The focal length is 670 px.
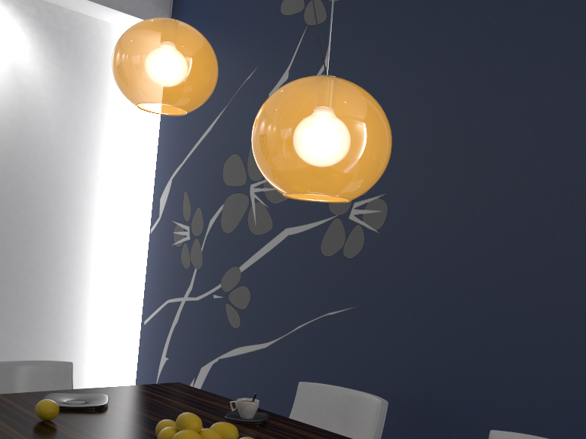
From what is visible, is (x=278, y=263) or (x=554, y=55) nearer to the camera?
(x=554, y=55)

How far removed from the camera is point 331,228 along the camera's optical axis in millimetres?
3833

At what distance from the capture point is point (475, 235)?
310cm

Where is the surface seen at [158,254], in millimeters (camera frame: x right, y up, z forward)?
(-1045, -274, 5249)

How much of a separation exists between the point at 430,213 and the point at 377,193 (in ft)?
1.24

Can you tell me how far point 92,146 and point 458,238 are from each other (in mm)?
3325

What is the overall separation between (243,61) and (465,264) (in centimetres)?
233

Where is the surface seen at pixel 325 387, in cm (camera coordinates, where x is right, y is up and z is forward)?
(16, -80, 318)

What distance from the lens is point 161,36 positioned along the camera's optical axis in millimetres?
2194

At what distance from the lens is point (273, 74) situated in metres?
4.40

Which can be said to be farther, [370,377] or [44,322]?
[44,322]

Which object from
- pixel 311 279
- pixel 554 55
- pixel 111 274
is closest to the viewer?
pixel 554 55

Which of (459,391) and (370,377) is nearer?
(459,391)

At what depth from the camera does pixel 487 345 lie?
117 inches

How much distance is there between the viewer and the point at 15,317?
5.00 meters

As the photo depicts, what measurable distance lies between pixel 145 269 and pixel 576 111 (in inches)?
153

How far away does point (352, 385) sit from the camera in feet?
11.7

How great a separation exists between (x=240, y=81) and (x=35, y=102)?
1.62 m

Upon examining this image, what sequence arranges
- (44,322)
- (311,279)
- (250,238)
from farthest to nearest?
(44,322) → (250,238) → (311,279)

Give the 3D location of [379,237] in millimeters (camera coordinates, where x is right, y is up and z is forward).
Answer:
(463, -95, 3549)

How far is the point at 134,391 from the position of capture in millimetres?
2803

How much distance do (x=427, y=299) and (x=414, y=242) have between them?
0.99 feet

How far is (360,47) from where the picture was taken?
3.82 m
